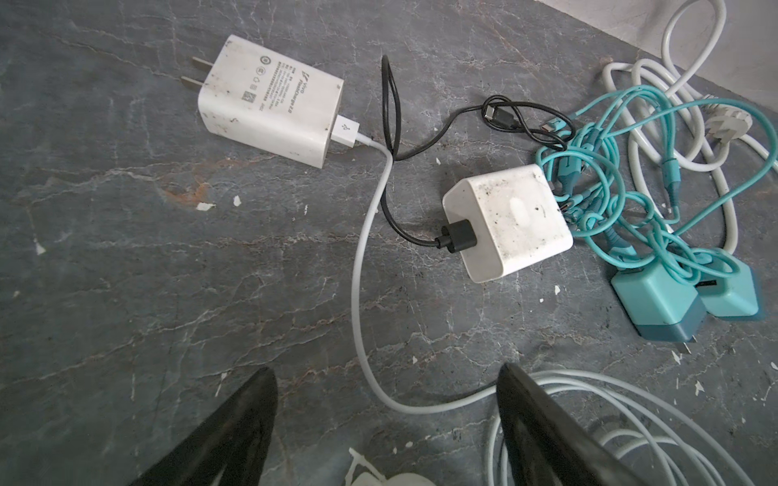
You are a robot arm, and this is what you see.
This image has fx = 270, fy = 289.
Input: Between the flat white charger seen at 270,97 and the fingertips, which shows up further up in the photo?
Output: The flat white charger seen at 270,97
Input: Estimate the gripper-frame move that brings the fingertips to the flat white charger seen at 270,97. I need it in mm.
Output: Left: 56 millimetres; up: 82 millimetres; forward: 84 millimetres
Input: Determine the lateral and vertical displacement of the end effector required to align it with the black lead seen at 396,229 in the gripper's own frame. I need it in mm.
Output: Right: 6 millimetres; up: 20 millimetres
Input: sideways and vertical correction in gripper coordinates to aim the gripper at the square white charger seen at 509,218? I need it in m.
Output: Right: 0.067 metres; up: 0.026 metres
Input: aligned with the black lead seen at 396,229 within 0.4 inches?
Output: Nope
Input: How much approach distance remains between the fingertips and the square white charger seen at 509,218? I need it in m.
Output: 0.073 metres
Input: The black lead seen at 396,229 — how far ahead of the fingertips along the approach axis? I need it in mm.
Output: 75 millimetres
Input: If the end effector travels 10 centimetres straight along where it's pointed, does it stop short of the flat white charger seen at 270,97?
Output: Nope
